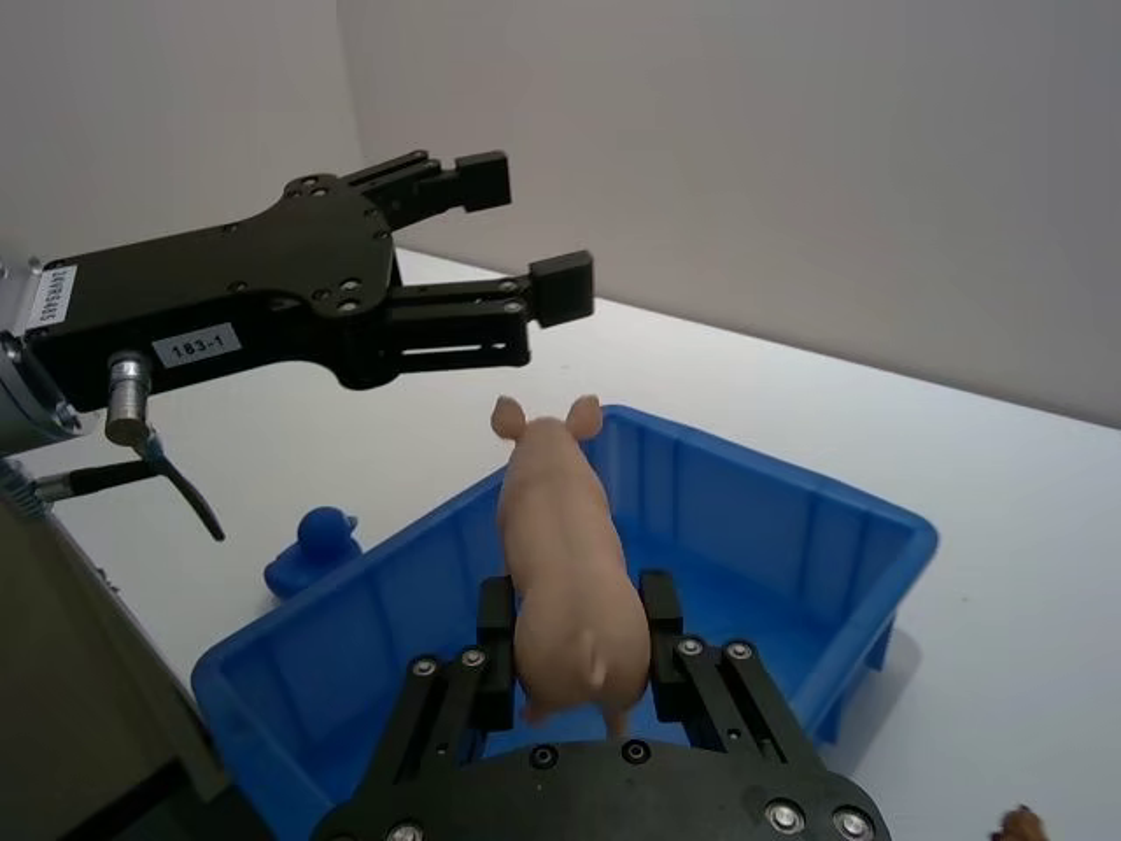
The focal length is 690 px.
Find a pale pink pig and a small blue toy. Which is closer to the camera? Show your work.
Pale pink pig: pixel (563, 551), depth: about 15.9 cm
Small blue toy: pixel (317, 547), depth: about 35.9 cm
Depths: 15.9 < 35.9
Closer to the camera: pale pink pig
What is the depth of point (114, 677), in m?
0.97
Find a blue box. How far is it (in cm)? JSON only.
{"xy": [789, 526], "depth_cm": 32.3}
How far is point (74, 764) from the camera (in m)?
0.91
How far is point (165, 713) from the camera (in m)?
0.96
